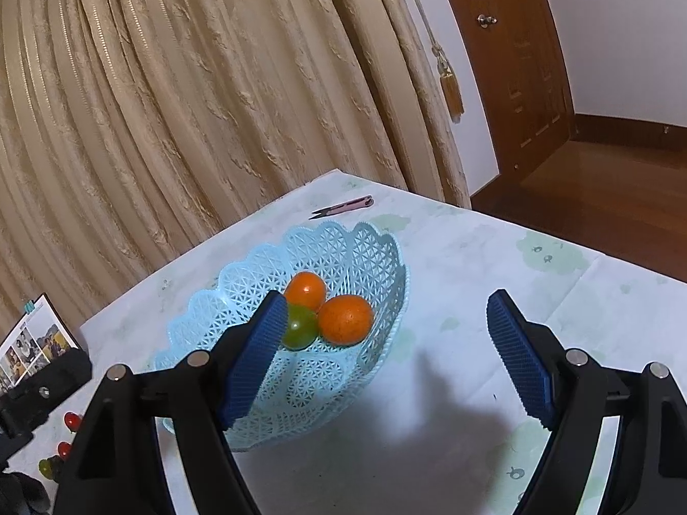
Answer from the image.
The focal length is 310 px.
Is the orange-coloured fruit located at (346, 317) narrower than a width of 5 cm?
yes
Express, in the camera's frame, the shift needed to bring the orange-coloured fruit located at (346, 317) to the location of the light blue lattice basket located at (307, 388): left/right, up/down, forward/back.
left by 2.9 cm; down by 5.3 cm; back by 1.0 cm
